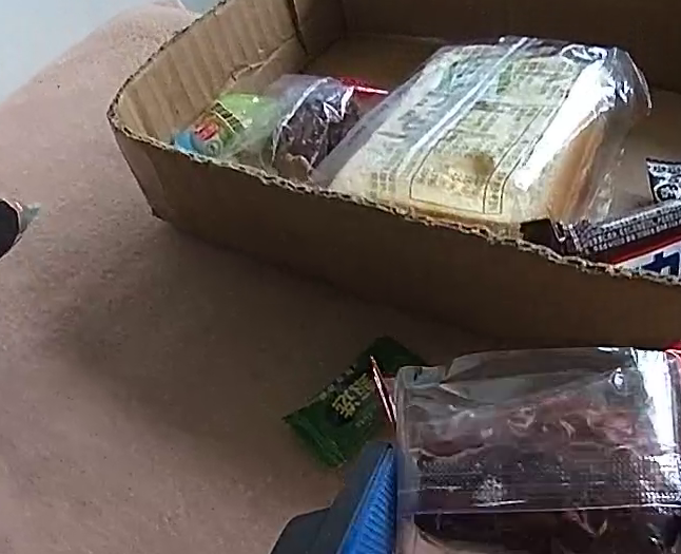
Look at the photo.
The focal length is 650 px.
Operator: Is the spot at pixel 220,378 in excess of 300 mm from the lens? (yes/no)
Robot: no
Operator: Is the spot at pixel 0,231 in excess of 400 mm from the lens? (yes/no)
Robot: no
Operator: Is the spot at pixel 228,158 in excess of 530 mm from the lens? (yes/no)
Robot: no
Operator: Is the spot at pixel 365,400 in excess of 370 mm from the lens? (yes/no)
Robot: no
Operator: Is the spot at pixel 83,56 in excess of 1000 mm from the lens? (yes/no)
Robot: no
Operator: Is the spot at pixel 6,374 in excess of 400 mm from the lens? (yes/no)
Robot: no
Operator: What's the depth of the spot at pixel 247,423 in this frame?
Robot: 213 mm
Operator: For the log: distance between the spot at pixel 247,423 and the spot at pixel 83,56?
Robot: 355 mm
